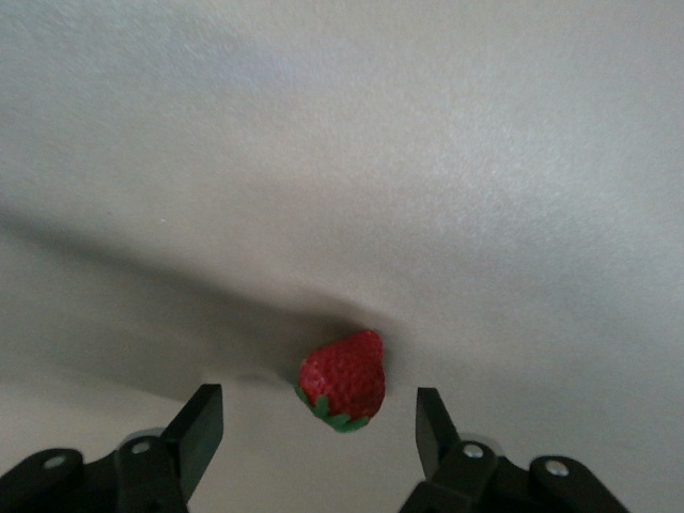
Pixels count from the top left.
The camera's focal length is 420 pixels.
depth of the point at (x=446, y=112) about 0.137m
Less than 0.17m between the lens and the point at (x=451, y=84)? yes
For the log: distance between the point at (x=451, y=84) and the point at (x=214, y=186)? about 0.084m
